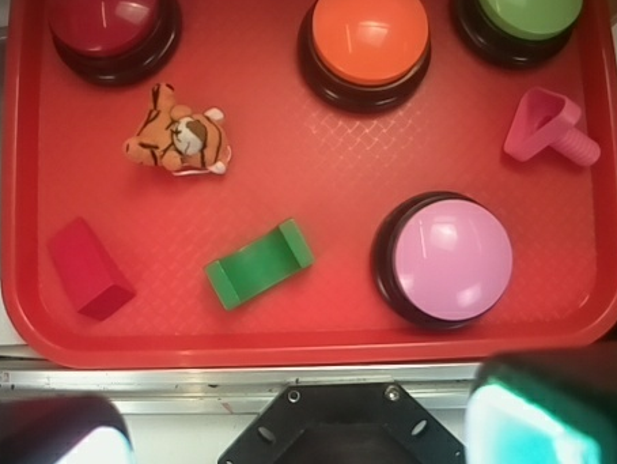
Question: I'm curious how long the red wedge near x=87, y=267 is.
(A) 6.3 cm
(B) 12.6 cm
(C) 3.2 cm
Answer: (A) 6.3 cm

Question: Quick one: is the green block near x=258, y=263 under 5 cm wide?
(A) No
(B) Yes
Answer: (B) Yes

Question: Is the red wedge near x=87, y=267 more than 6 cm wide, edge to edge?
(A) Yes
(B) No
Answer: (B) No

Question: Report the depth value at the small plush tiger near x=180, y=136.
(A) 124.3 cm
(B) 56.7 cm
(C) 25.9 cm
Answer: (C) 25.9 cm

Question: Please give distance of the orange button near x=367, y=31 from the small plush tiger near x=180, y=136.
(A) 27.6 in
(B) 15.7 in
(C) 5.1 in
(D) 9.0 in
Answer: (C) 5.1 in

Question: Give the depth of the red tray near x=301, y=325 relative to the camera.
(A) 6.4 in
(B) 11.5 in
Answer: (B) 11.5 in

